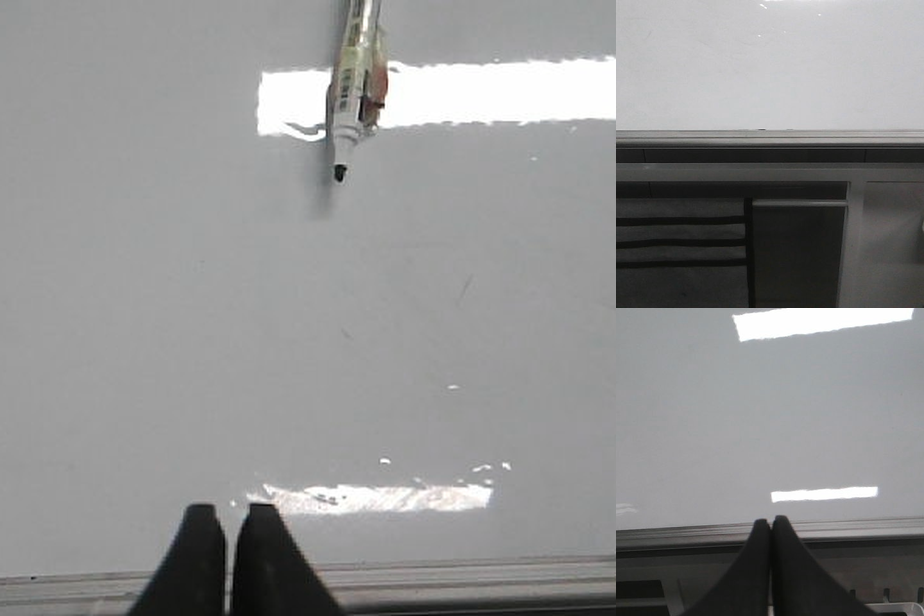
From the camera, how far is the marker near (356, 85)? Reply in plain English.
Seen from the camera, the marker near (356, 85) lies at a depth of 37.3 cm.
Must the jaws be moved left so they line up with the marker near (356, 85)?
no
